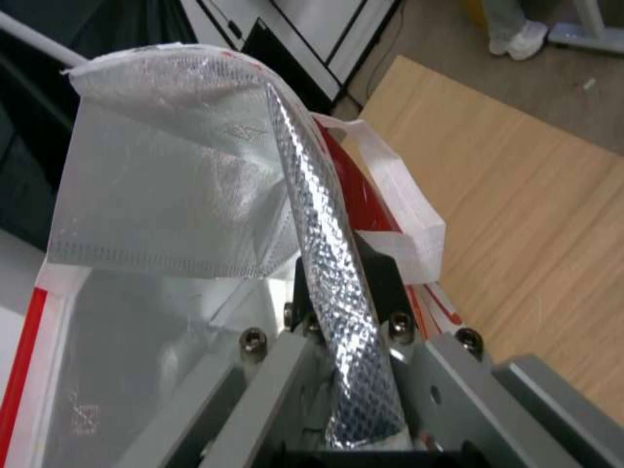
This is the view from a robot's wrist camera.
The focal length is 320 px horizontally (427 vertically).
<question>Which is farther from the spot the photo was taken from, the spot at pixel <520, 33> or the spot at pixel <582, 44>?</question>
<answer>The spot at pixel <520, 33>.</answer>
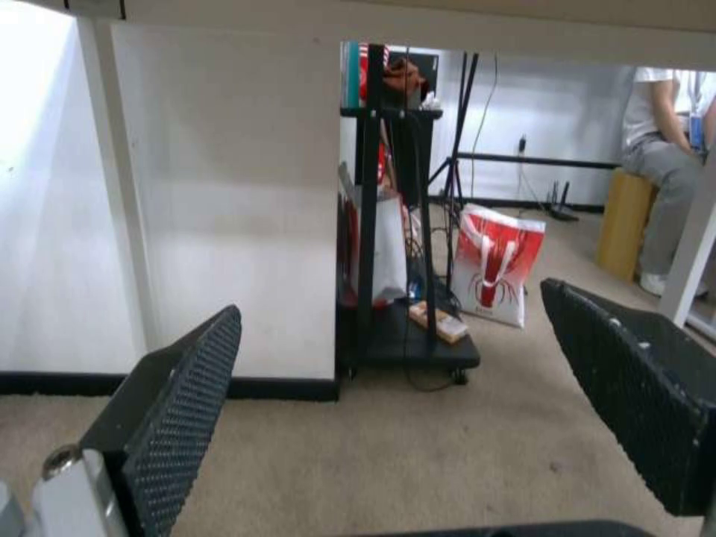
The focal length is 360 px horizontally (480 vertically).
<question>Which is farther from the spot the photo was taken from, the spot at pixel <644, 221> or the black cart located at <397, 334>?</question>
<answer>The spot at pixel <644, 221>.</answer>
